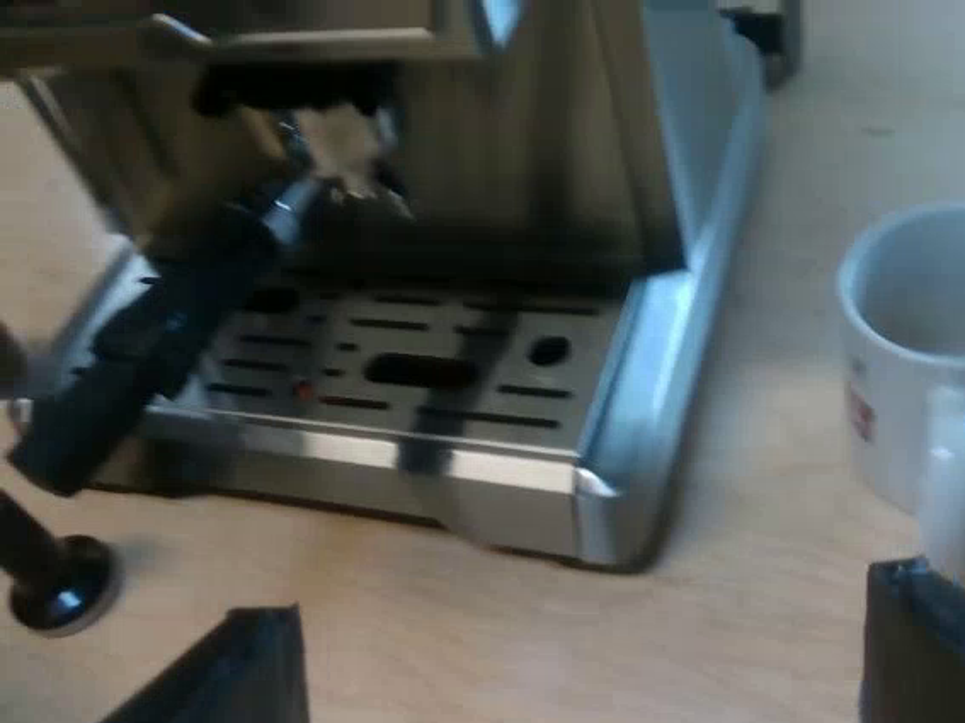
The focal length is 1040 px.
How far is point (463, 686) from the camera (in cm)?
42.0
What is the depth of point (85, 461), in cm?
33.2
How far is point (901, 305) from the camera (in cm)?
42.1
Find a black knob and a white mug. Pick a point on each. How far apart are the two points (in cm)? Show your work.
Black knob: at (51, 577), depth: about 47.4 cm
White mug: at (962, 341), depth: about 43.2 cm
Gap across the image: about 40.9 cm
Depth gap = 47.4 - 43.2 = 4.2 cm
Straight-line distance = sqrt(gap across the image^2 + depth gap^2) = sqrt(40.9^2 + 4.2^2) = 41.1 cm
